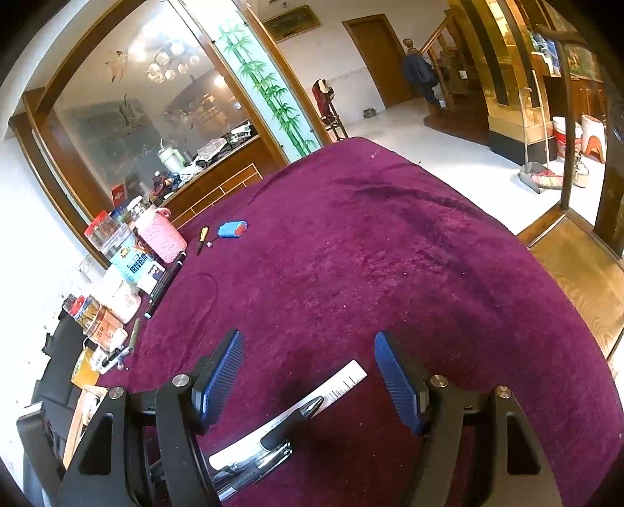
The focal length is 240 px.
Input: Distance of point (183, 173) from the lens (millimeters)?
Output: 1055 millimeters
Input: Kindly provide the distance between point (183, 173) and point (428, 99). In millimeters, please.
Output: 2866 millimeters
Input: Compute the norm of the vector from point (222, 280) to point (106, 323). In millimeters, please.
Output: 324 millimeters
